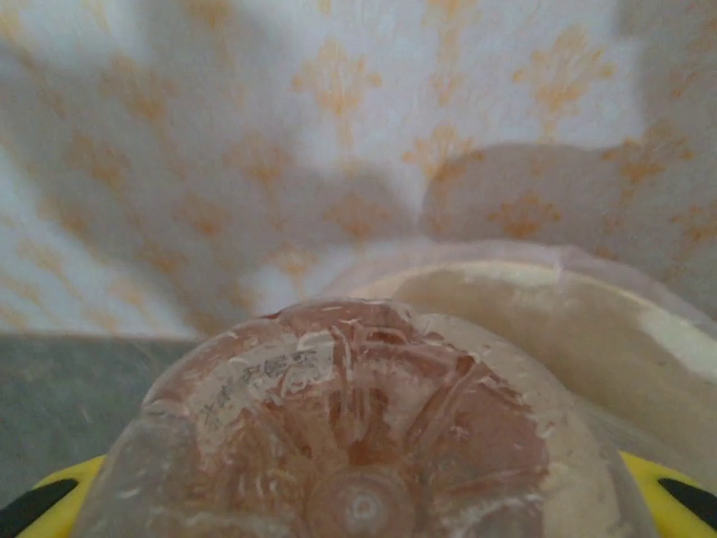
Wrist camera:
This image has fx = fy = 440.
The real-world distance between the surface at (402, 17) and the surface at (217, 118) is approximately 150 mm.
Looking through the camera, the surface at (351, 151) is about 330 mm away.
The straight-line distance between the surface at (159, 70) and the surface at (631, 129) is 321 mm.
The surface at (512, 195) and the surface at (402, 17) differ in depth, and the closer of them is the surface at (402, 17).
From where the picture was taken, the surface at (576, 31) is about 249 mm away.
